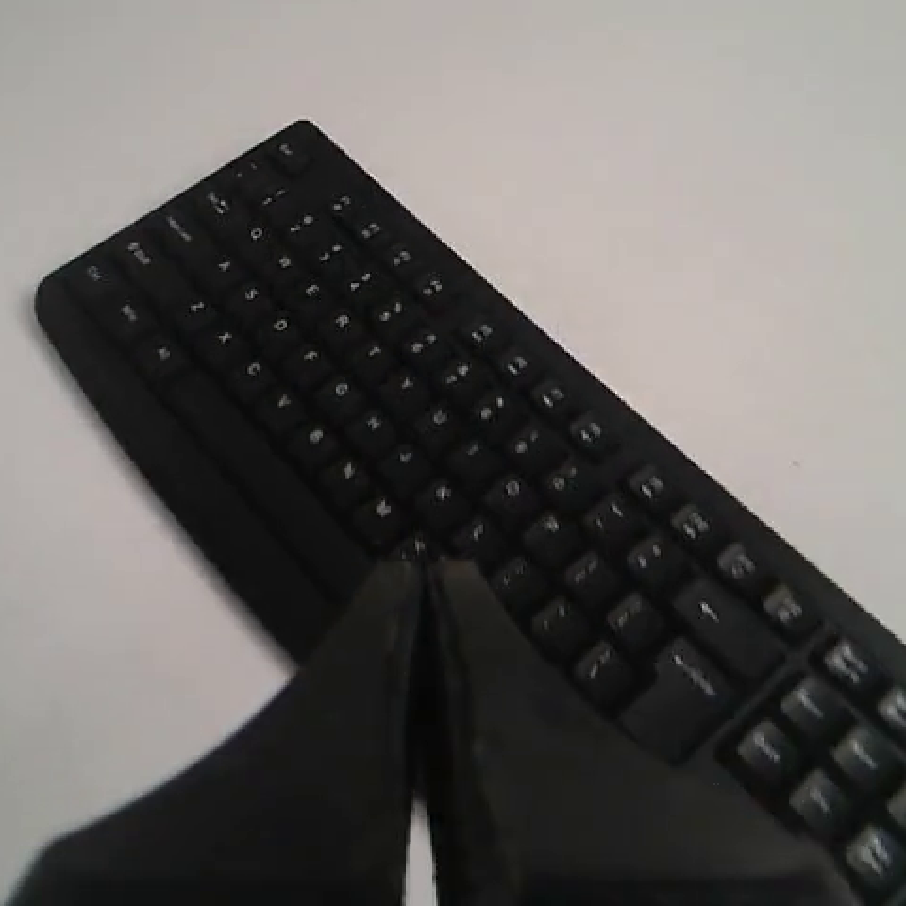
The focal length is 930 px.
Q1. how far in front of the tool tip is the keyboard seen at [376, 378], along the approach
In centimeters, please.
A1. 22.6 centimeters

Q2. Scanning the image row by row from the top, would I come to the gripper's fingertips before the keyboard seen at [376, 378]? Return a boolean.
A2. false

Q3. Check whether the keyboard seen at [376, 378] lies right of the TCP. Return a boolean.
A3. false

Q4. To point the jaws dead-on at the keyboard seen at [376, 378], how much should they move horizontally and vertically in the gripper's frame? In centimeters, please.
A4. 1.1 centimeters left, 3.3 centimeters down

